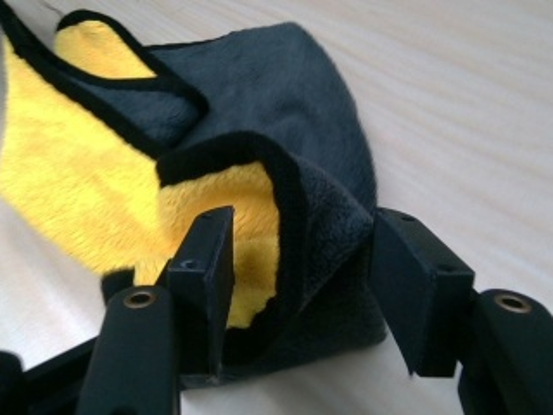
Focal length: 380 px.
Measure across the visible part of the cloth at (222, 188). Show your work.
Physical span ≈ 17.2 cm
Endpoints: (1, 193), (374, 186)
Span in pixels = sqrt((374 - 1)^2 + (193 - 186)^2) = 373 px
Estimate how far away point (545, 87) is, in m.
0.22
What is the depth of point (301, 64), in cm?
21.8
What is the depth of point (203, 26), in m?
0.29
